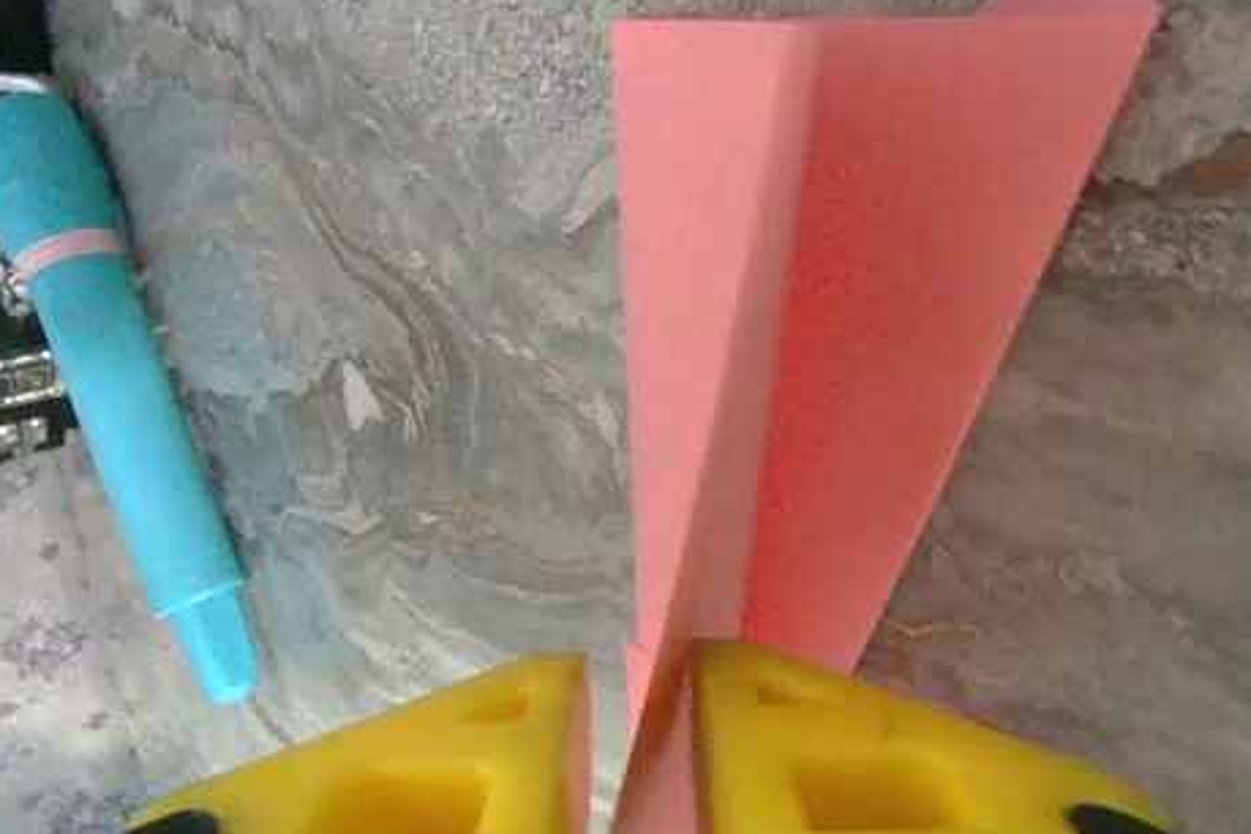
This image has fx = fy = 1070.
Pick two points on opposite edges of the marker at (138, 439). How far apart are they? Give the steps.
Actual size: about 25.9 cm
Edges: (0, 74), (237, 698)
Size in the image = sqrt((237 - 0)^2 + (698 - 74)^2) = 667 px
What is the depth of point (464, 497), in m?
0.232
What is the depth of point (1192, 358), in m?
0.103
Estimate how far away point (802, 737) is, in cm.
7.3
